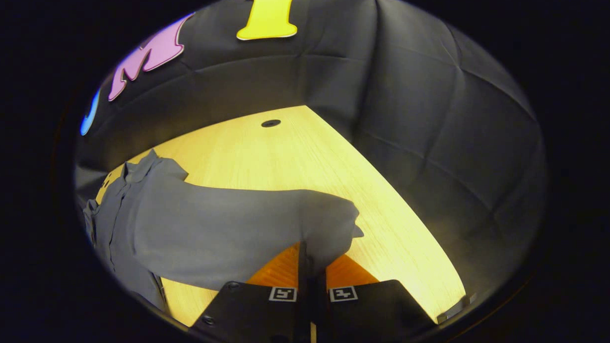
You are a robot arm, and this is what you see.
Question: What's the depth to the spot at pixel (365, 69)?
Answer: approximately 38.5 cm

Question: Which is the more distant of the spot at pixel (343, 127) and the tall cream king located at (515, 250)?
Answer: not in frame

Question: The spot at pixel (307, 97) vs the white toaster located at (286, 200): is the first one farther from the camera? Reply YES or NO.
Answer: no white toaster in view

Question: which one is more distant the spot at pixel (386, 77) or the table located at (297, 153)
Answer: the spot at pixel (386, 77)

